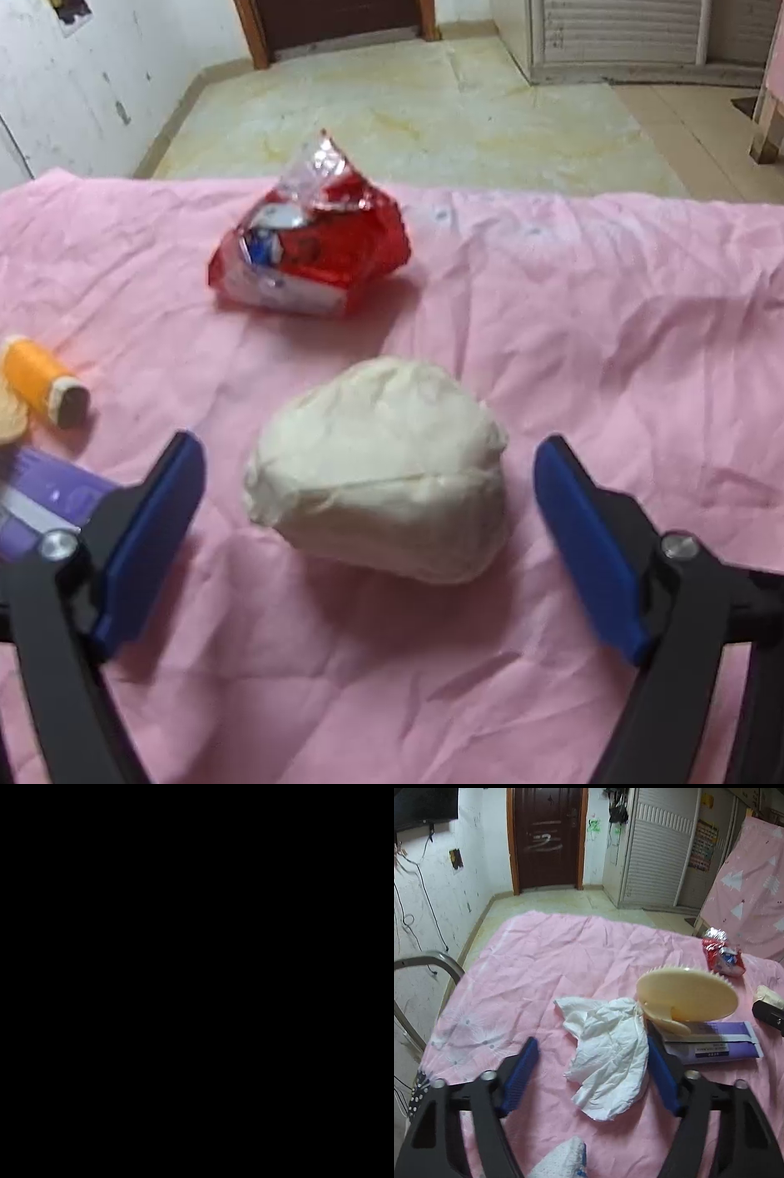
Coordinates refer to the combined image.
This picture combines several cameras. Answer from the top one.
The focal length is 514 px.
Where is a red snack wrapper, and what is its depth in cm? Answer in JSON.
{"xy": [314, 253], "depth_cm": 15.0}
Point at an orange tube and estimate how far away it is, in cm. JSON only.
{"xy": [39, 382], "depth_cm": 14.8}
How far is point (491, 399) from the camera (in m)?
0.133
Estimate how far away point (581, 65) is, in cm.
163.8
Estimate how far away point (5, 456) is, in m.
0.133
